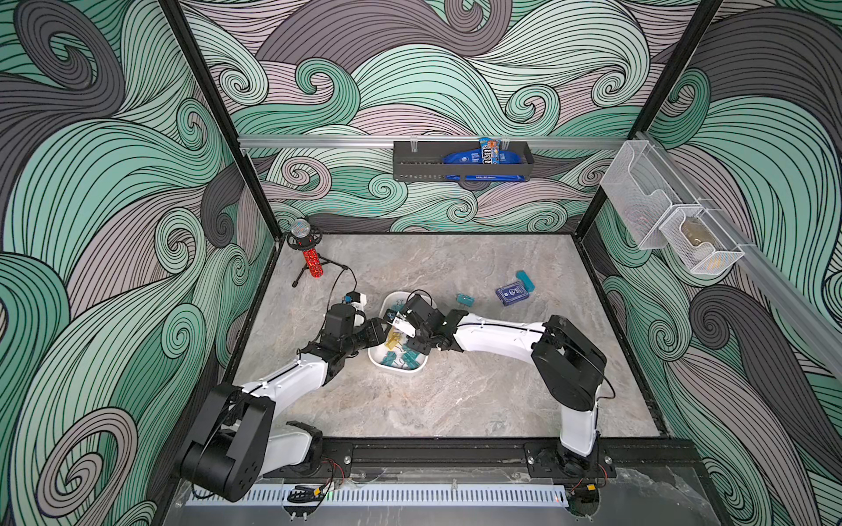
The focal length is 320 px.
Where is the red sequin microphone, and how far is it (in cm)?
(303, 237), 87.6 cm
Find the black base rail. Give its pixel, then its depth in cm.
(624, 466), 74.7 cm
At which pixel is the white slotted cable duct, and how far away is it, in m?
(257, 495), 0.710 m
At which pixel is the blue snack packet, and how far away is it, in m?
(490, 147), 0.921 m
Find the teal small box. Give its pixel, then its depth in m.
(528, 284), 1.066 m
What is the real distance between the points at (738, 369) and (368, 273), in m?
0.97
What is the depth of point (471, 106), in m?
0.91
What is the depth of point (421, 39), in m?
0.78
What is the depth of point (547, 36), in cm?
78.4
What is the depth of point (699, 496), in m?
0.69
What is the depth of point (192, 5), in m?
0.73
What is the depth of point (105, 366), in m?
0.58
